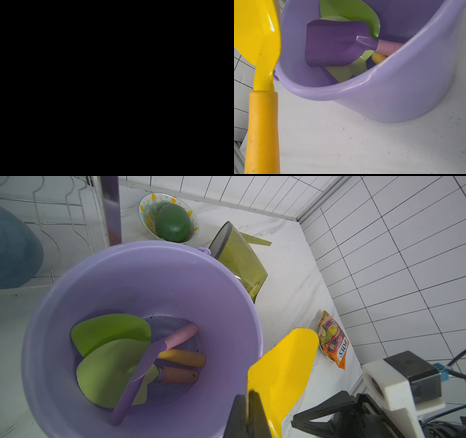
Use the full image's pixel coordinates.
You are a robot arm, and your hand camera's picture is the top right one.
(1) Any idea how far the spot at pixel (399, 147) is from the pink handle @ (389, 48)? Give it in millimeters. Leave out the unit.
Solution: 137
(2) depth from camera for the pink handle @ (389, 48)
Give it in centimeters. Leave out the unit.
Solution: 26.2
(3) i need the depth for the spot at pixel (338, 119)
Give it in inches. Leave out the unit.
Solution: 13.3
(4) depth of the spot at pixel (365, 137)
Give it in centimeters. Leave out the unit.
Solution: 29.7
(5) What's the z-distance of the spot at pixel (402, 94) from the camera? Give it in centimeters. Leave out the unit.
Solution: 17.9
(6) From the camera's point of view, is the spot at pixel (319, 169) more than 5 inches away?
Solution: Yep
